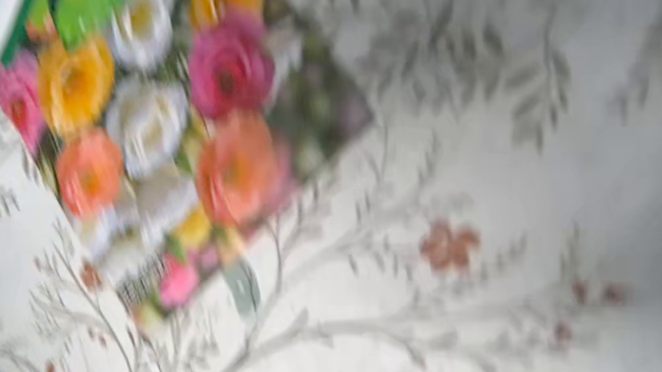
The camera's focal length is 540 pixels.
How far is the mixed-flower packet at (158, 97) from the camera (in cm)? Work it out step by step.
Actual size ~ 9.4 cm
Edges: (106, 23), (253, 231)
Apparent size = sqrt((253 - 106)**2 + (231 - 23)**2) = 255 px
Distance = focal length * actual size / apparent size = 540 * 9.4 / 255 = 19.9 cm
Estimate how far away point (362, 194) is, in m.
0.156
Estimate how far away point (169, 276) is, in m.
0.196
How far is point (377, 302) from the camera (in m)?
0.157
